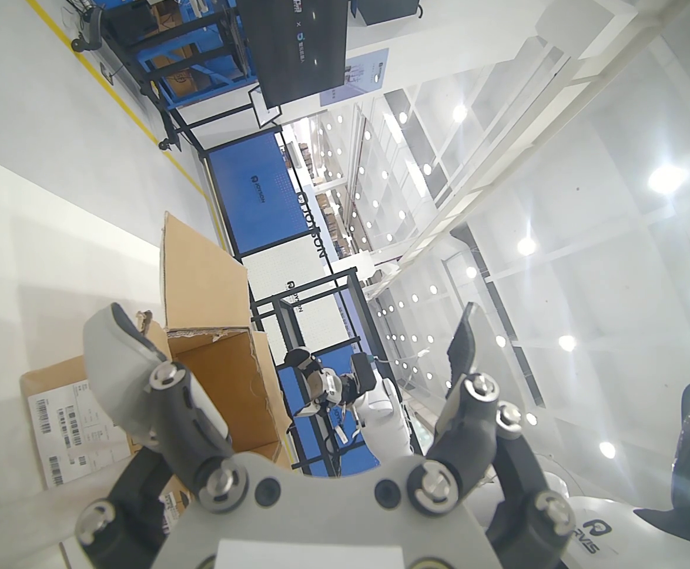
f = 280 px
Which object lies further away from the lens, the surface at [323, 98] or the surface at [436, 144]? -> the surface at [436, 144]
distance camera the surface at [301, 275]
Measure in feet. Roughly is fine. -> 11 ft
Please tell me the depth of the surface at [625, 453] as seen from the camera. Measure in feet. Roughly is fine. -> 13 ft
depth of the surface at [499, 130]
Measure in feet. Roughly is fine. -> 14 ft
Find the depth of the surface at [196, 201]. Measure in feet. Roughly is fine. -> 10 ft
